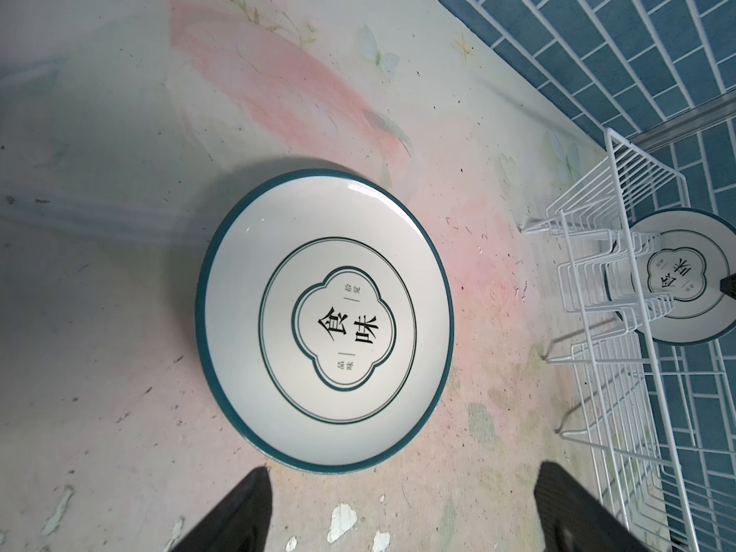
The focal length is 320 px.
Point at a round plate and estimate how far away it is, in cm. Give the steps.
Pixel: (325, 309)
Edge pixels: (195, 321), (452, 321)
Size in the image = 452 - 195 = 257 px
Actual size ≈ 18.0 cm
Distance from the camera = focal length * actual size / size in the image = 320 * 18.0 / 257 = 22.4 cm
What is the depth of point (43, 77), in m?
0.148
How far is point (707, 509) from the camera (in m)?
0.559
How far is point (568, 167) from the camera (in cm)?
51.2
